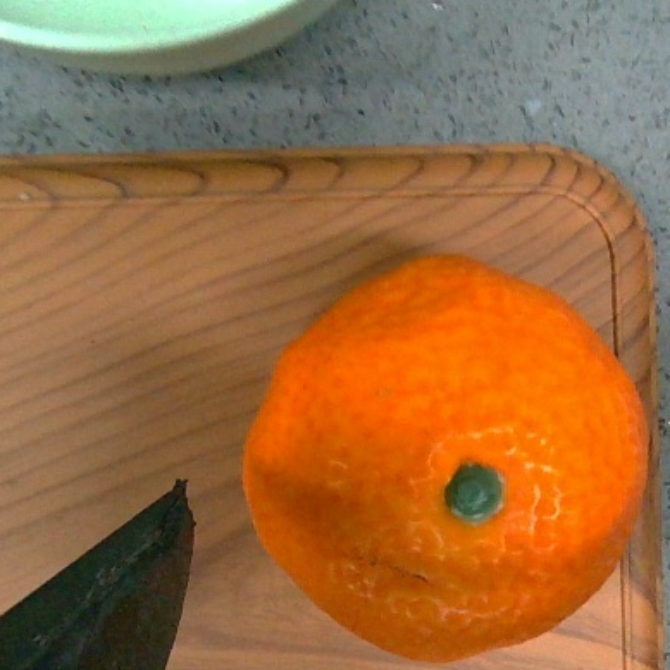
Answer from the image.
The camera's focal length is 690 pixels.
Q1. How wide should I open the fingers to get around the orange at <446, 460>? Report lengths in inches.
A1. About 2.5 in.

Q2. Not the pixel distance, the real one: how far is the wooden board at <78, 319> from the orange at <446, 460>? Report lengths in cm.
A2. 10.7 cm

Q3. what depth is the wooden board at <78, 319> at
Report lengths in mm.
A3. The depth is 162 mm.

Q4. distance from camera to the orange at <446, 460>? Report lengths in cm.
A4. Close to 10.0 cm.

